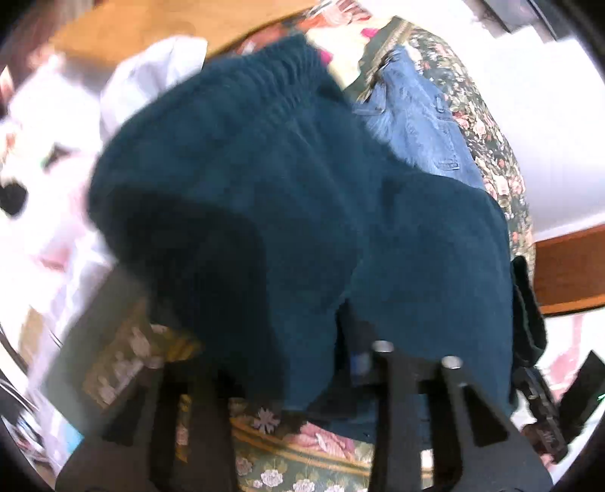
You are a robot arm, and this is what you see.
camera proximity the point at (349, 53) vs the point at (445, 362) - the point at (445, 362)
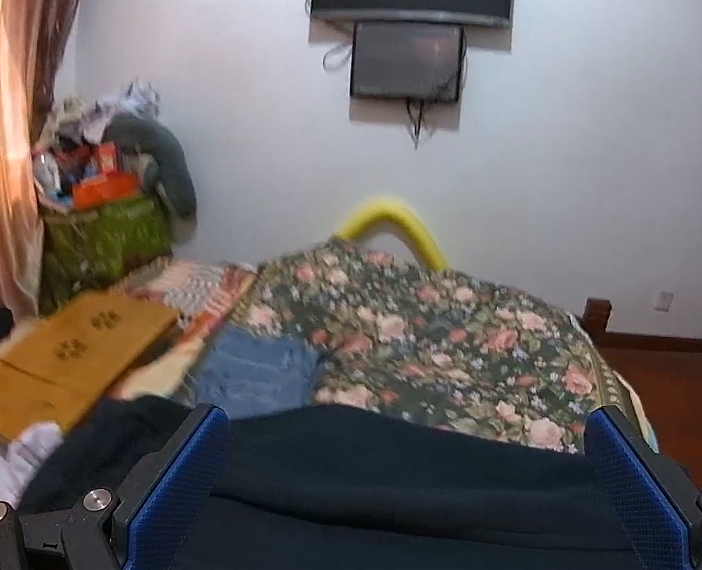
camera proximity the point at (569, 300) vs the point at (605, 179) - the point at (605, 179)
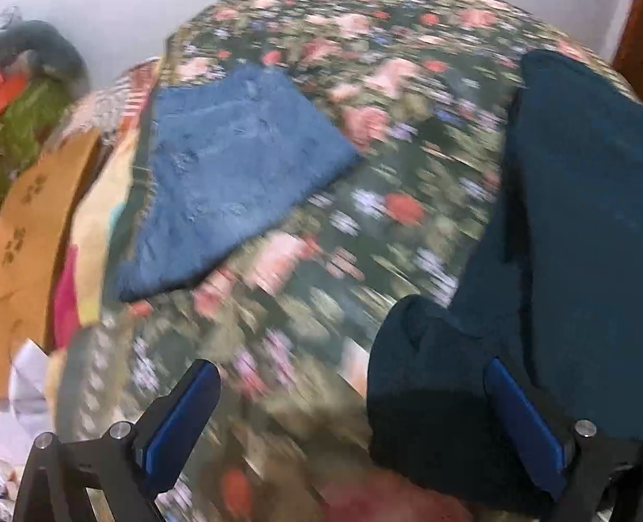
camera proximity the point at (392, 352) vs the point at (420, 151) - the point at (392, 352)
